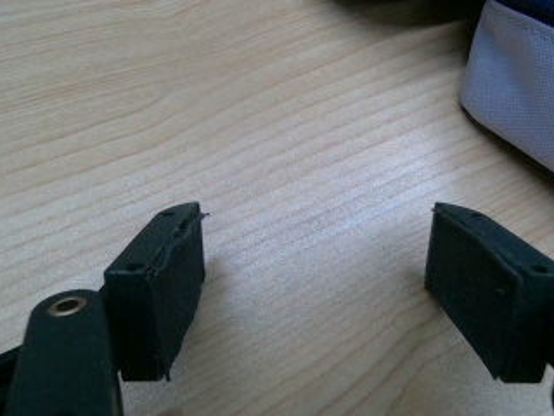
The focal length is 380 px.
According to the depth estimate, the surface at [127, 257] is 6.9 cm from the camera.
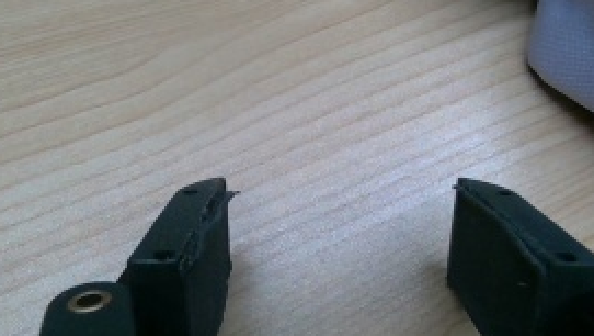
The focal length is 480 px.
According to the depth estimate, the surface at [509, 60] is 14.5 cm from the camera.
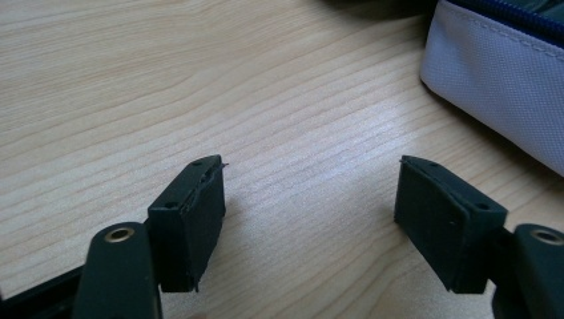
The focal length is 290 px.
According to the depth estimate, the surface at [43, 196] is 11.0 cm from the camera.
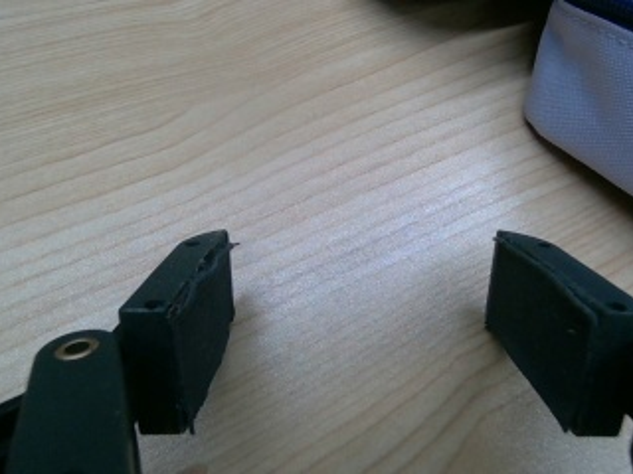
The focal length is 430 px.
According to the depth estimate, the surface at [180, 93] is 14.7 cm from the camera.
